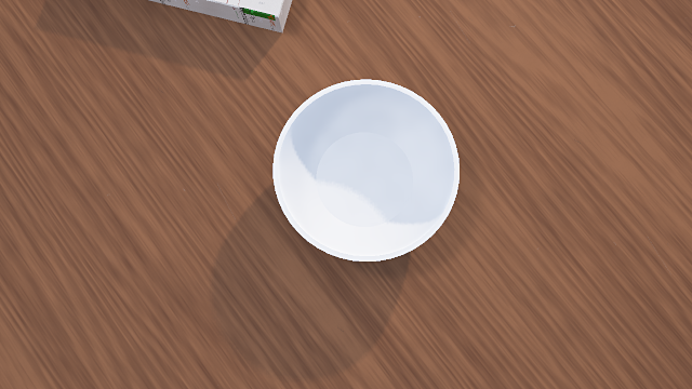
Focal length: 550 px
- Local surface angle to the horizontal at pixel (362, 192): 0 deg
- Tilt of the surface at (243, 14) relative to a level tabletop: 89 deg
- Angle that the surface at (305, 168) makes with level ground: 41 deg
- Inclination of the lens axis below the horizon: 80 deg
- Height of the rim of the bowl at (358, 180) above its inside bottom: 3.5 centimeters
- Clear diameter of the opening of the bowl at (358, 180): 11.4 centimeters
